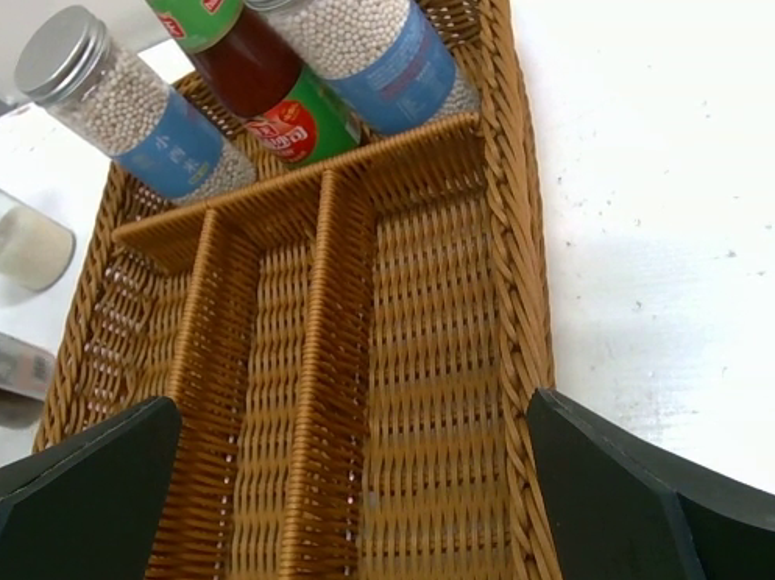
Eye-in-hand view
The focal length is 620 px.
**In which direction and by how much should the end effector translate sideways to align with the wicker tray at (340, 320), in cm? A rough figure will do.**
1 centimeter left.

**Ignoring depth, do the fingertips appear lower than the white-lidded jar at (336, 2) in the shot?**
Yes.

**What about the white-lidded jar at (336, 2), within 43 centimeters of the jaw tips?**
Yes.

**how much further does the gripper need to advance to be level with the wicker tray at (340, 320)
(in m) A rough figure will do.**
0.12 meters.

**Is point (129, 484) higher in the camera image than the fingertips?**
No.

